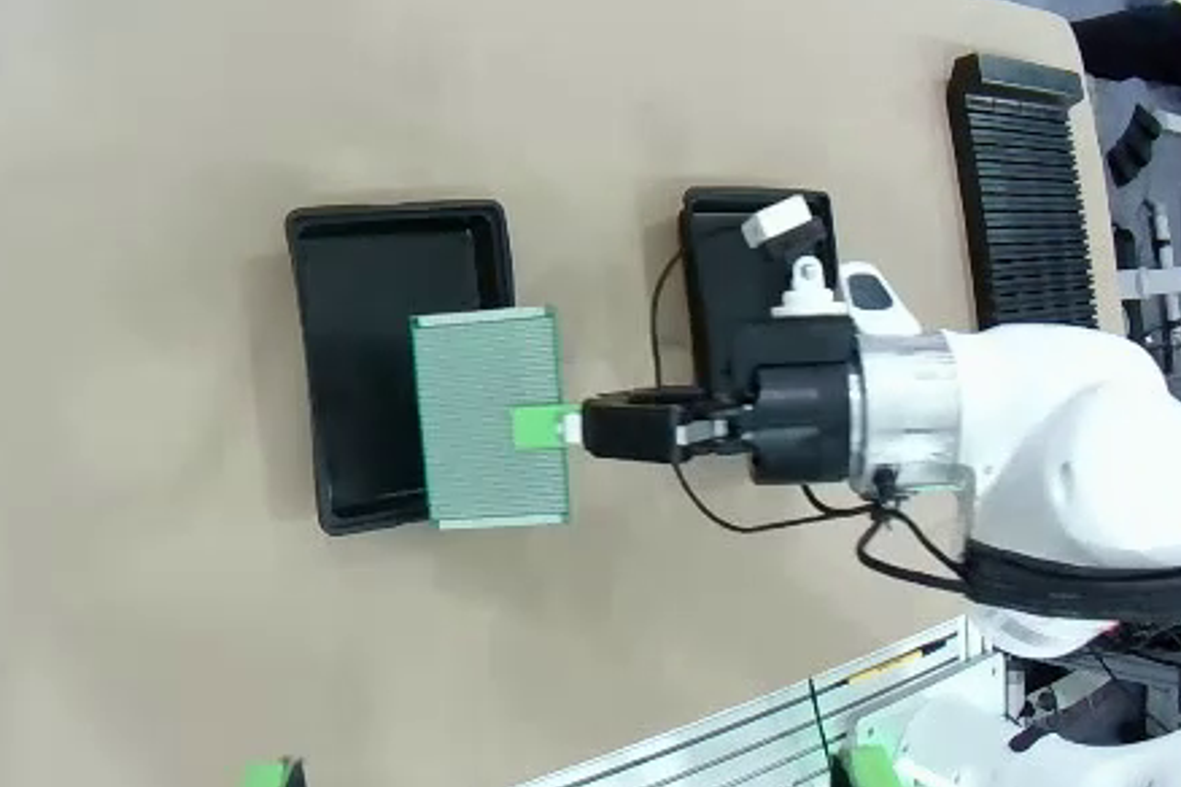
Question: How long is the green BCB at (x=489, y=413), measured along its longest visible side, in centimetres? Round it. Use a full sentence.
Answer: In the real world, the longest dimension of the green BCB at (x=489, y=413) is about 12 centimetres.

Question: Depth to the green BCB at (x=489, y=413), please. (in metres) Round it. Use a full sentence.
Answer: From where the picture was taken, the green BCB at (x=489, y=413) is about 0.53 metres away.

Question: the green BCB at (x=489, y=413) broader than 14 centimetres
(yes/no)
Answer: no

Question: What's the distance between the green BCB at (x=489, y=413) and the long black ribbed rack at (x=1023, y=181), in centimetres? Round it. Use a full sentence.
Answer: The real-world distance between the green BCB at (x=489, y=413) and the long black ribbed rack at (x=1023, y=181) is approximately 62 centimetres.

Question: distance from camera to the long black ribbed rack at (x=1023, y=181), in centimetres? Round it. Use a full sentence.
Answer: The distance between the lens and the long black ribbed rack at (x=1023, y=181) is 83 centimetres.

